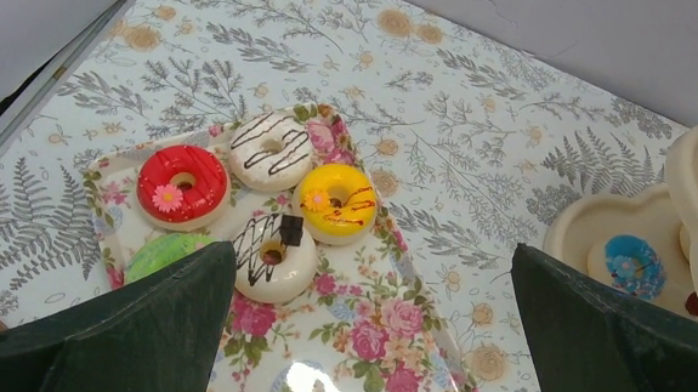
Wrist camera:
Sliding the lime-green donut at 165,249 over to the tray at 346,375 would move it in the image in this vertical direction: down.
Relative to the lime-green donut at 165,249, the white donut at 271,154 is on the right in the image.
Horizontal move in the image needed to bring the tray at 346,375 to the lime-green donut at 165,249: left.
